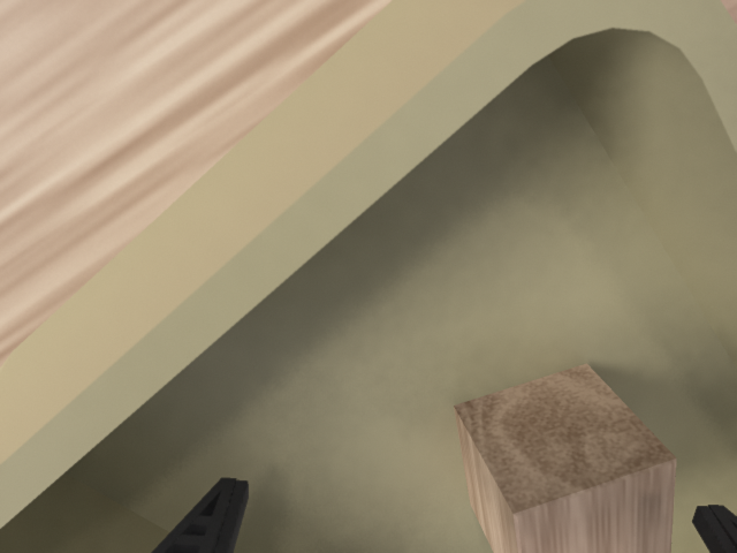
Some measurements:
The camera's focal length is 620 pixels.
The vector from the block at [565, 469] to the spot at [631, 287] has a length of 5.2 centimetres.
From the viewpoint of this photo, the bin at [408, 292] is 14.5 centimetres away.
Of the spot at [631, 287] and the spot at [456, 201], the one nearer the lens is the spot at [456, 201].
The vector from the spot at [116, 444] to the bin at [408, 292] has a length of 7.8 centimetres.
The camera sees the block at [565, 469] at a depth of 13.8 centimetres.
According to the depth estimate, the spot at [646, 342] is 17.0 centimetres from the camera.
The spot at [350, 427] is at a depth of 16.0 centimetres.
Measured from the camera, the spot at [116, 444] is 14.6 centimetres away.
